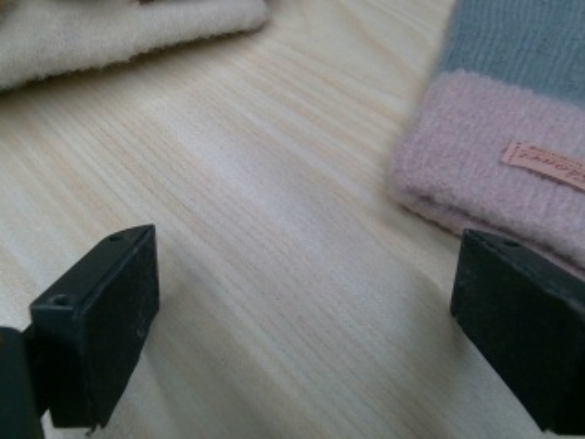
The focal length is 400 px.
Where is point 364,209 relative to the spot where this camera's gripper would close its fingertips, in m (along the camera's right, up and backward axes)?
(0.020, 0.009, -0.007)

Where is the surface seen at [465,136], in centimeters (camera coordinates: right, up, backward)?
(4.8, 2.3, -11.4)

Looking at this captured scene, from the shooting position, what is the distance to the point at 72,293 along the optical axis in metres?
0.058

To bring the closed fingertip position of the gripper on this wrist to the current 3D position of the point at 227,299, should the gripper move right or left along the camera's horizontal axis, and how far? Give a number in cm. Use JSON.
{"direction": "left", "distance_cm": 1.8}

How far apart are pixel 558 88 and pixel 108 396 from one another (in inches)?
5.99

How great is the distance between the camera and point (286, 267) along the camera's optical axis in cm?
10.9

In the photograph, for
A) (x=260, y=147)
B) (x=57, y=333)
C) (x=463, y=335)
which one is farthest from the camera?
(x=260, y=147)

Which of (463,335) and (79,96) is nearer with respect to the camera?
(463,335)

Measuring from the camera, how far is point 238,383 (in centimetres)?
9.5

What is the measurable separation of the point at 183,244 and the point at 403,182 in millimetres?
63

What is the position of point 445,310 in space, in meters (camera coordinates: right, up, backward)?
(0.040, -0.024, -0.108)

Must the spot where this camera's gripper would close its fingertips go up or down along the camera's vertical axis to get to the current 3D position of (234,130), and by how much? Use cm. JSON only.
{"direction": "up", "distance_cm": 3.6}

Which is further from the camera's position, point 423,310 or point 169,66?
point 169,66

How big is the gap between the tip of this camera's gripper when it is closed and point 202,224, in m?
0.028

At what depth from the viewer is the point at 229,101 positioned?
5.33 inches

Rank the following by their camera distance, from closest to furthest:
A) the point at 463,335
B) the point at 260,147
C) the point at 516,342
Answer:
the point at 516,342
the point at 463,335
the point at 260,147

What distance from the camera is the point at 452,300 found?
0.105 meters

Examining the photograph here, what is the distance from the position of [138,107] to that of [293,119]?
53 millimetres

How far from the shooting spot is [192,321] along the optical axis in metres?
0.100

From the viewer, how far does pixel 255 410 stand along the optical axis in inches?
3.63

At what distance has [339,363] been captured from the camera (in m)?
0.099

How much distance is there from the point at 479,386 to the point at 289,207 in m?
0.067

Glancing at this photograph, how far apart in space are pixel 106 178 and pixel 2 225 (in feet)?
0.103

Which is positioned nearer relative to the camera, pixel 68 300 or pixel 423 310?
pixel 68 300

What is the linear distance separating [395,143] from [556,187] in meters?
0.046

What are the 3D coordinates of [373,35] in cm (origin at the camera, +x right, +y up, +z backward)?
(3.1, 7.2, -15.7)

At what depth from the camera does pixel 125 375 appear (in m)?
0.071
